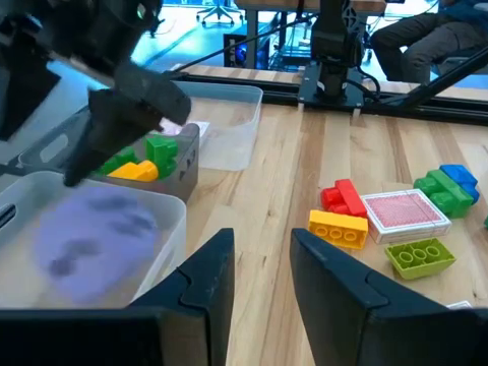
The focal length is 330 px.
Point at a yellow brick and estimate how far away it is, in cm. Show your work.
Pixel: (342, 229)
Edge pixels: (308, 225), (366, 234)
Size in the image = √((366 − 308)² + (234 − 225)²) = 59 px
Real size ≈ 6.4 cm
Depth = focal length × real size / size in the image = 330 × 6.4 / 59 = 35.8 cm
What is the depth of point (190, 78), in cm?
76.1
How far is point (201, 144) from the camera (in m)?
0.53
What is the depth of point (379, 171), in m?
0.50
